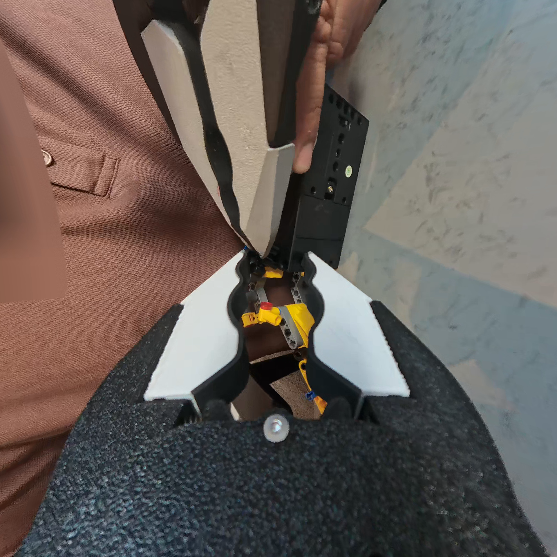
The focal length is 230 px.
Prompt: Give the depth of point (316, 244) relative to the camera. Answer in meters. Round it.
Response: I'd estimate 0.16 m.

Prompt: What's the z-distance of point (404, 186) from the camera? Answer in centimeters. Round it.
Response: Maybe 14 cm.

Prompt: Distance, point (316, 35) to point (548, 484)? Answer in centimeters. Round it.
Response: 19 cm or so.

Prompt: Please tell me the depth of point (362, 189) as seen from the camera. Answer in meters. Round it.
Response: The depth is 0.17 m.

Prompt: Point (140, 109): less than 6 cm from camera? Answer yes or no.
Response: No.

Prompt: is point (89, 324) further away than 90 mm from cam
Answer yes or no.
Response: Yes.

